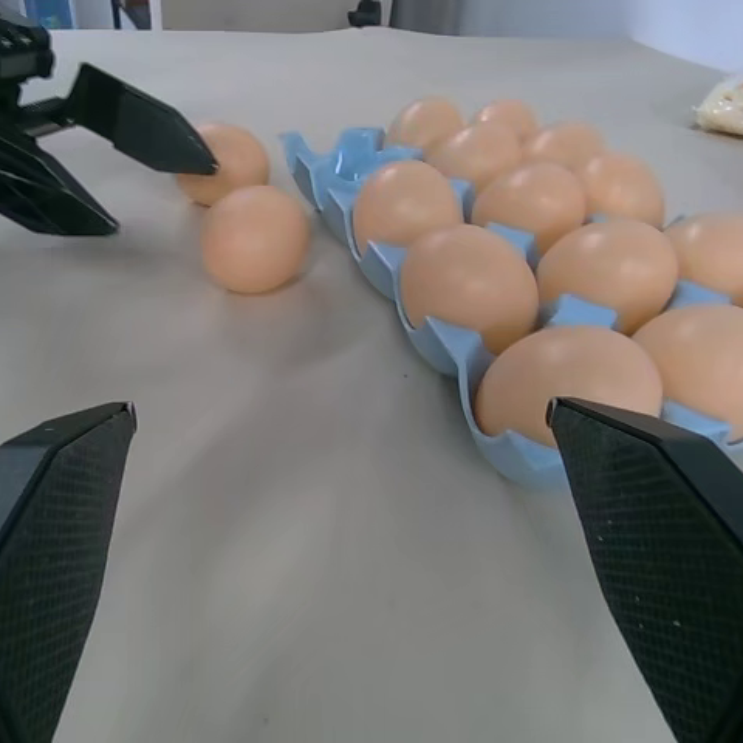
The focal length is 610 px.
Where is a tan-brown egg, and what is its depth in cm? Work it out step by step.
Pixel: (463, 277)
Edge pixels: (404, 262), (538, 307)
Apparent size = sqrt((538 - 404)^2 + (307 - 262)^2) = 141 px
Physical size: about 4.6 cm
Depth = focal length * physical size / apparent size = 610 * 4.6 / 141 = 19.9 cm
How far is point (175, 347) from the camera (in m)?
0.227
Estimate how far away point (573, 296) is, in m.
0.205
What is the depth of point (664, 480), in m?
0.072
